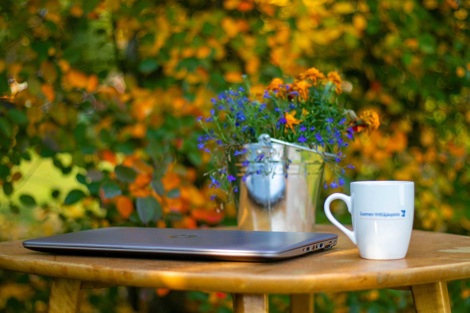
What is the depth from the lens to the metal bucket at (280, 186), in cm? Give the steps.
Opposite edges: (276, 141), (276, 231)
Physical size across the line of sight ~ 12.9 cm
Size in pixels = 231 - 141 = 90 px
Focal length ~ 1230 px
Distance from the camera = focal length * physical size / size in pixels = 1230 * 12.9 / 90 = 176.3 cm
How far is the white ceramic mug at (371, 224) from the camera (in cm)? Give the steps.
Opposite edges: (324, 209), (414, 209)
Physical size across the line of sight ~ 11.4 cm
Size in pixels = 414 - 324 = 90 px
Distance from the camera = focal length * physical size / size in pixels = 1230 * 11.4 / 90 = 155.8 cm
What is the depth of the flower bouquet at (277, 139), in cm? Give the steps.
Opposite edges: (197, 120), (379, 120)
Physical size across the line of sight ~ 26.6 cm
Size in pixels = 379 - 197 = 182 px
Distance from the camera = focal length * physical size / size in pixels = 1230 * 26.6 / 182 = 179.8 cm
